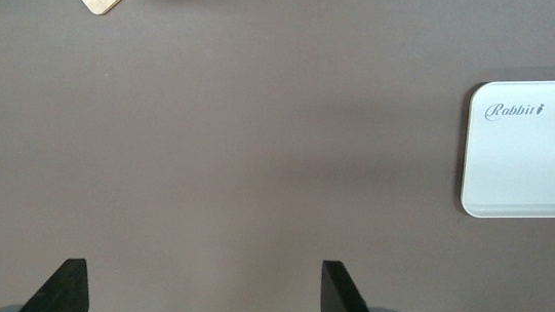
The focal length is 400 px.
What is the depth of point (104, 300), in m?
0.715
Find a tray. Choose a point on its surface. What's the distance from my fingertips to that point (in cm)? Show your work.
Where the fingertips would meet: pixel (205, 282), depth ≈ 16.4 cm
Tray: pixel (514, 180), depth ≈ 63.6 cm
Ahead = object depth - fingertip depth = 63.6 - 16.4 = 47.2 cm
Right of the fingertips ≈ 47.0 cm
Down from the fingertips ≈ 1.6 cm
Total distance = sqrt(ahead^2 + right^2 + down^2) = sqrt(47.2^2 + 47.0^2 + 1.6^2) = 66.6 cm
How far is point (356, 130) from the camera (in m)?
0.636
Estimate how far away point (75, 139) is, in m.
0.660
